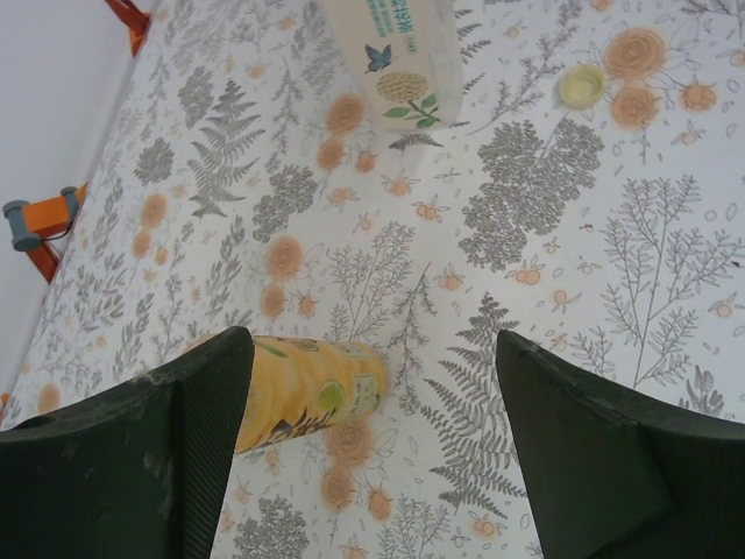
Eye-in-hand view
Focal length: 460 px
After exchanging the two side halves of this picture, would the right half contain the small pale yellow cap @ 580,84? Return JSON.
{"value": "no"}

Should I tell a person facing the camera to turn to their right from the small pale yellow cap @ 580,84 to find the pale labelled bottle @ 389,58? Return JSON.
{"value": "yes"}

